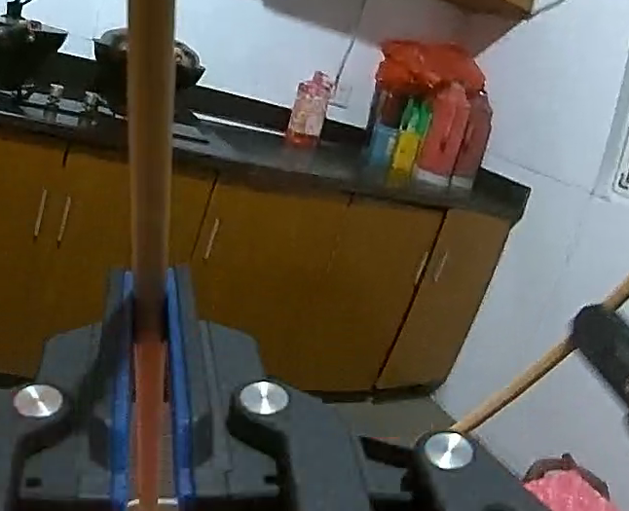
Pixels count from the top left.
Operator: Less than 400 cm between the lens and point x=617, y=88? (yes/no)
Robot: Yes
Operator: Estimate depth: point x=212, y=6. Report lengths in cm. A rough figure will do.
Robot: Its depth is about 187 cm.
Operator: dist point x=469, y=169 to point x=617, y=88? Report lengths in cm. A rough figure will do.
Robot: Around 66 cm.
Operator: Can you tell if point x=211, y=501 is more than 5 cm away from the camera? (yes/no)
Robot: Yes
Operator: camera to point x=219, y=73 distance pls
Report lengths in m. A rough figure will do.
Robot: Looks like 1.97 m.
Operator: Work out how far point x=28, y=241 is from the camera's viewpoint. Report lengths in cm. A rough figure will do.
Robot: Roughly 132 cm.
